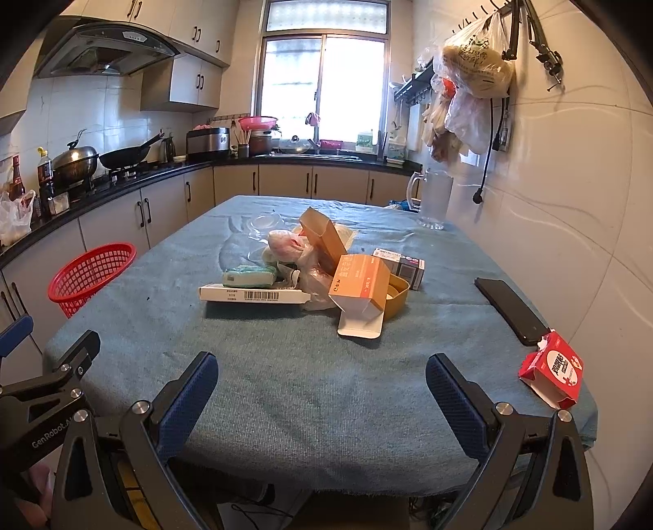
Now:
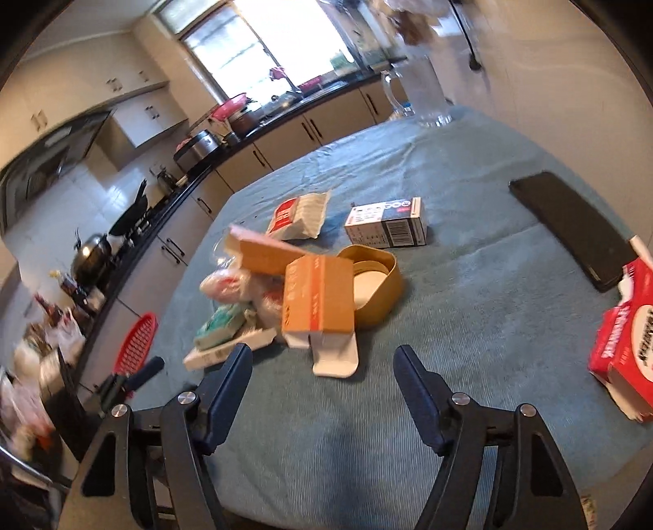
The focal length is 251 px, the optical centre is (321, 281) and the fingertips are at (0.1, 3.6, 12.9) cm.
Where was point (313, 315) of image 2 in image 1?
[364, 288]
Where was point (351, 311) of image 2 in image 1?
[384, 299]
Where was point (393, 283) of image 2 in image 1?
[401, 300]
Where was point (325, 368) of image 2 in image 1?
[350, 332]
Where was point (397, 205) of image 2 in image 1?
[409, 259]
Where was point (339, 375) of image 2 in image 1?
[363, 337]
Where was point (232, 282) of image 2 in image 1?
[297, 245]
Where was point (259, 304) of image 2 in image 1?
[306, 271]
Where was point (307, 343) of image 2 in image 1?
[343, 310]
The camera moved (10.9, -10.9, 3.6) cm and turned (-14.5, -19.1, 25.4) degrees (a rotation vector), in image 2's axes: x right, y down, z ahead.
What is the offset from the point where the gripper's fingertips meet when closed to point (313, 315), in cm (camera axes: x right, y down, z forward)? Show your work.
Same point in image 1: (364, 288)
Lens distortion: small
With the camera's turn undone = (364, 288) rotated by (14.5, 19.1, -25.4) degrees = (443, 179)
Shift in y = 179 − 315 = -136 px
Pixels from centre = 179 − 281 = -102 px
Depth = (focal length × move down − pixels from centre × move ahead) ÷ shift = (251 × (-10.9) − (-102) × 3.6) ÷ (-136) = (-2735.9 − (-367.2)) ÷ (-136) = -2368.7 ÷ (-136) = 17.4 cm
Right of the camera = (x − centre x) × depth ÷ focal length = (313 − 321) × 17.4 ÷ 251 = -0.6 cm
Down from the camera = (y − centre y) × depth ÷ focal length = (315 − 281) × 17.4 ÷ 251 = 2.4 cm
Offset = (right, down, depth) − fingertips = (-0.6, 2.4, 17.4) − (0.1, 3.6, 12.9) = (-0.7, -1.2, 4.5) cm
Between the fingers? no
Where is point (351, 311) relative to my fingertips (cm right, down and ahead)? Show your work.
Same point in image 1: (384, 299)
Lens distortion: small
With the camera's turn undone = (384, 299) rotated by (14.5, 19.1, -25.4) degrees = (473, 178)
Shift in y = 178 − 311 = -133 px
Pixels from centre = 178 − 281 = -103 px
Depth = (focal length × move down − pixels from centre × move ahead) ÷ shift = (251 × (-10.9) − (-103) × 3.6) ÷ (-133) = (-2735.9 − (-370.8)) ÷ (-133) = -2365.1 ÷ (-133) = 17.8 cm
Right of the camera = (x − centre x) × depth ÷ focal length = (351 − 321) × 17.8 ÷ 251 = 2.1 cm
Down from the camera = (y − centre y) × depth ÷ focal length = (311 − 281) × 17.8 ÷ 251 = 2.1 cm
Offset = (right, down, depth) − fingertips = (2.1, 2.1, 17.8) − (0.1, 3.6, 12.9) = (2.0, -1.5, 4.9) cm
Between the fingers? no
